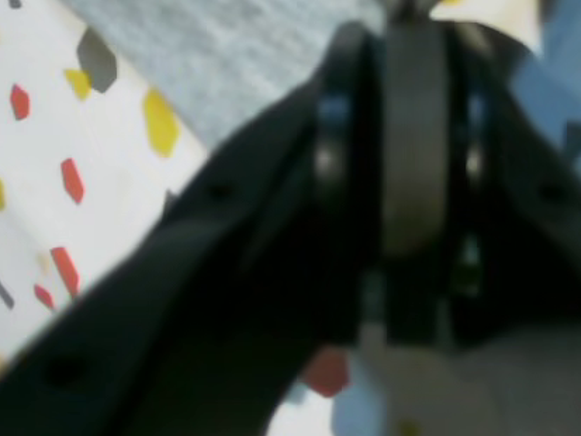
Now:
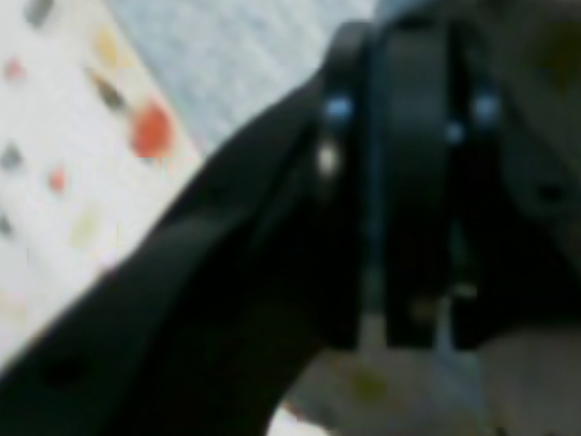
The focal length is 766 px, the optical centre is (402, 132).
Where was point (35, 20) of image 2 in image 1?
hidden
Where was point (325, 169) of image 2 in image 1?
on the gripper
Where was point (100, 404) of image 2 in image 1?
on the gripper
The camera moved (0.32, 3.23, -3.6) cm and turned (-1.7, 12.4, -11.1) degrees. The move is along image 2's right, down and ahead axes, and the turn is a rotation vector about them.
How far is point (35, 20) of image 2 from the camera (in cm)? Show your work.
Same point in image 1: hidden, so can't triangulate
Estimated depth ~ 18.9 cm
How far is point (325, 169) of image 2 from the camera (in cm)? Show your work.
Same point in image 1: it moves with the camera, so can't triangulate
Estimated depth ~ 8.9 cm
